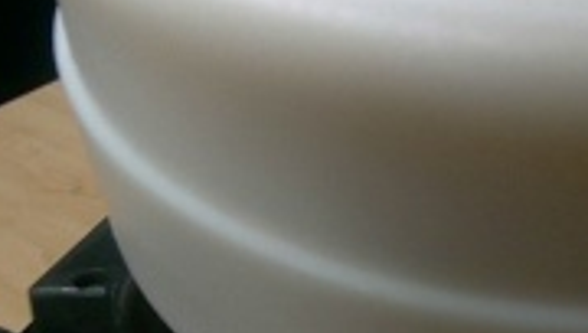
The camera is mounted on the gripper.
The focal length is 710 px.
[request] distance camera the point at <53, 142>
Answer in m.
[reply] 0.518 metres.
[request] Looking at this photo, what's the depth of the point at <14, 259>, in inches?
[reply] 16.3 inches.
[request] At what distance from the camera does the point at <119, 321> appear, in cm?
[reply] 7.3 centimetres.
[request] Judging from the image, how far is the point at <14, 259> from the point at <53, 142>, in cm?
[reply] 12.3 centimetres.
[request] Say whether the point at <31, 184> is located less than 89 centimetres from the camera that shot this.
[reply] Yep.
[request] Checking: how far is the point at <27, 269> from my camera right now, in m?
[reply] 0.406 metres.
